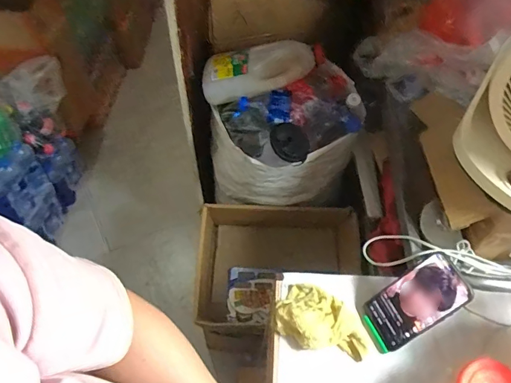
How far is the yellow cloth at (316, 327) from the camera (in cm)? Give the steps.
Edge pixels: (277, 300), (365, 358)
Physical size across the line of sight ~ 16.0 cm
Apparent size = sqrt((365 - 277)**2 + (358 - 300)**2) = 105 px
Focal length ~ 420 px
Distance from the camera = focal length * physical size / apparent size = 420 * 16.0 / 105 = 64.0 cm
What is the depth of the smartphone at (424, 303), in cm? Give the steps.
Edge pixels: (369, 335), (459, 273)
Physical size across the line of sight ~ 16.2 cm
Apparent size = sqrt((459 - 369)**2 + (335 - 273)**2) = 109 px
Distance from the camera = focal length * physical size / apparent size = 420 * 16.2 / 109 = 62.4 cm
